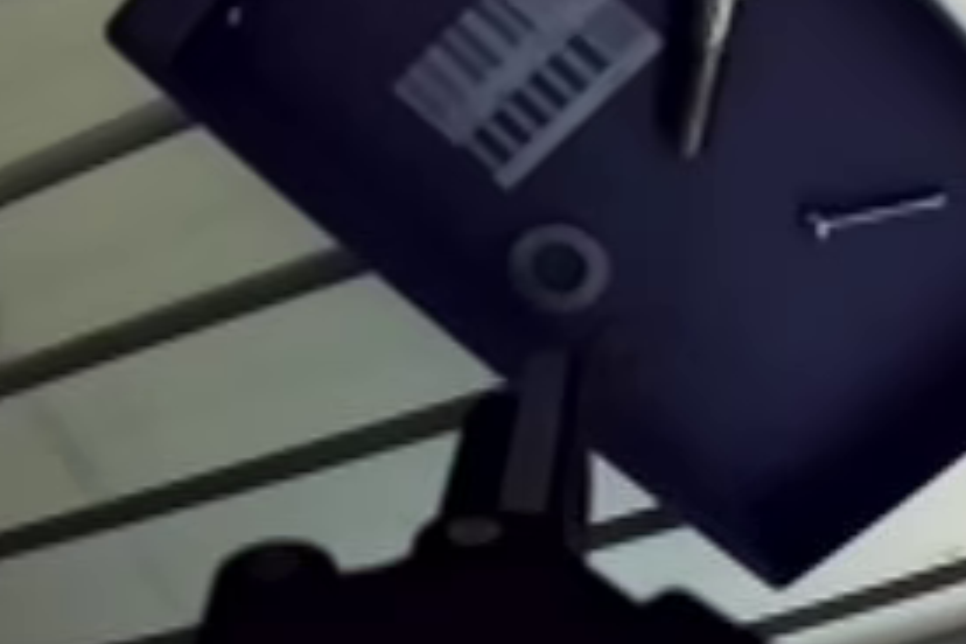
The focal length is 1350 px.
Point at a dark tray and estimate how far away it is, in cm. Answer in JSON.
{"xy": [782, 418], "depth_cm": 33.4}
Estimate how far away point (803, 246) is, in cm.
31.4
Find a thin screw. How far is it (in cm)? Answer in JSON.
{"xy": [876, 215], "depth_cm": 30.6}
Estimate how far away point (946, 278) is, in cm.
31.9
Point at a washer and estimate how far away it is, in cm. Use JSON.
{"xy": [565, 267], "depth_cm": 31.3}
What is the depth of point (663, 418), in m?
0.332
